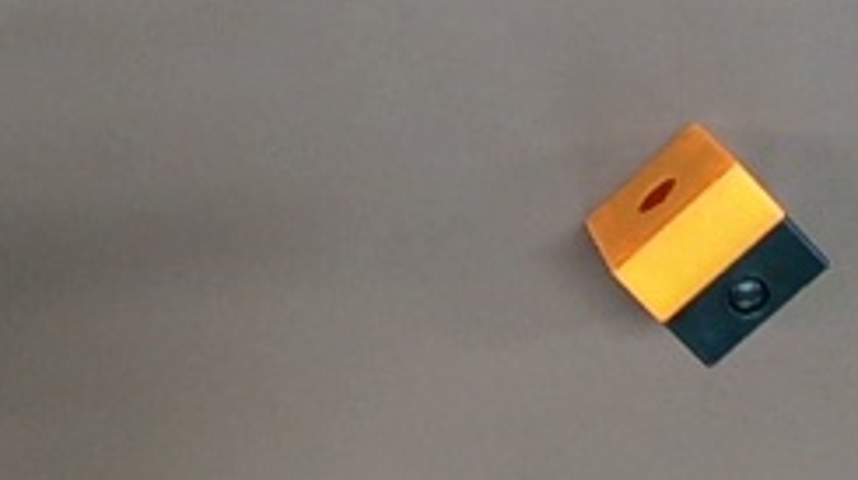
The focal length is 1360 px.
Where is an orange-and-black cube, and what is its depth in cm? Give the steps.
Pixel: (695, 236)
Edge pixels: (638, 174), (766, 318)
Apparent size = √((766 − 638)² + (318 − 174)²) = 193 px
Real size ≈ 8.9 cm
Depth = focal length × real size / apparent size = 1360 × 8.9 / 193 = 62.7 cm
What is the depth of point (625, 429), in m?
0.695
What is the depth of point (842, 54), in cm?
63.9
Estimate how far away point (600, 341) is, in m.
0.680
